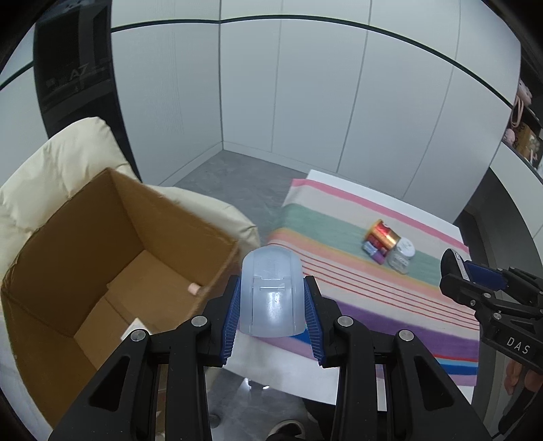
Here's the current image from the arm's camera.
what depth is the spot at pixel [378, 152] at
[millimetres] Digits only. 1031
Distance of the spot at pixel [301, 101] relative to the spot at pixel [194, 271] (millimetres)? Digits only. 1124
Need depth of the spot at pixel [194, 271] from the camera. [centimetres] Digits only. 32.6
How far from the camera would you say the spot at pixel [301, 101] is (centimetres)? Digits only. 104.1
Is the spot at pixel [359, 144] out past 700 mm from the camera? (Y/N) Y
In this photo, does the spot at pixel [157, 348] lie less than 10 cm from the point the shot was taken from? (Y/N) Y
